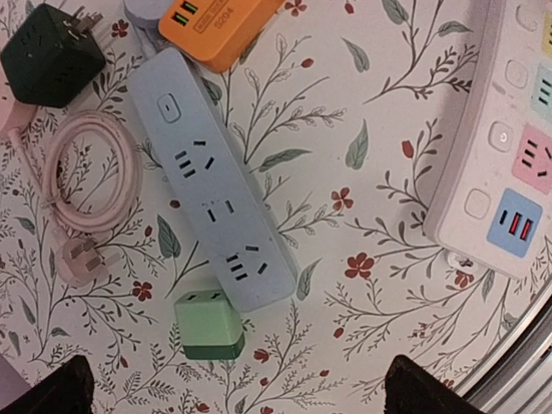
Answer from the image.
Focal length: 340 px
A speaker who always confuses left and right asks for 'the left one' of the grey power strip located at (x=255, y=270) and the dark green cube adapter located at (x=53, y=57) in this picture. Which do they actually want, the grey power strip or the dark green cube adapter?
Answer: The grey power strip
If the camera were rotated 180 degrees about its viewing axis, would the dark green cube adapter appear to the left of the gripper?
Answer: No
If the items were listed from top to bottom as they appear in the image, would the dark green cube adapter come before the grey power strip?
Answer: Yes
